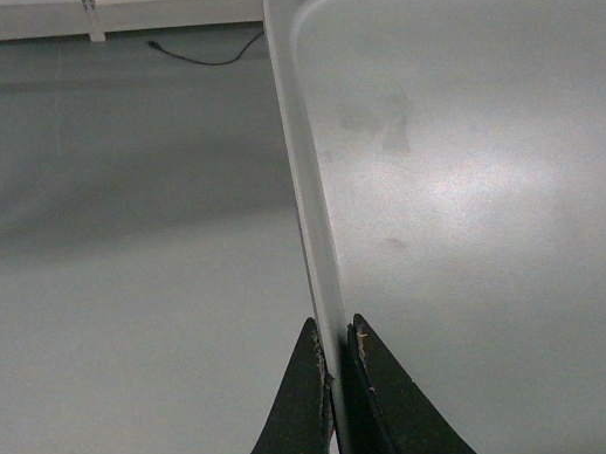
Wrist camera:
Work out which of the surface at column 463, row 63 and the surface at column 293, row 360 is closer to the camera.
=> The surface at column 293, row 360.
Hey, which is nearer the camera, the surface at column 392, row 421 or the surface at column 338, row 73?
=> The surface at column 392, row 421.
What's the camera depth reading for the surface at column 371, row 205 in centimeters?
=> 11.6 cm.
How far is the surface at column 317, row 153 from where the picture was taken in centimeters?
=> 11.4 cm.
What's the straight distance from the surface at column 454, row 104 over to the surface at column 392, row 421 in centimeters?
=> 9.2 cm.
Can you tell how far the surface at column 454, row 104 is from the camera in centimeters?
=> 13.1 cm.
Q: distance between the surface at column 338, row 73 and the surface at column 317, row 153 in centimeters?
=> 2.5 cm.
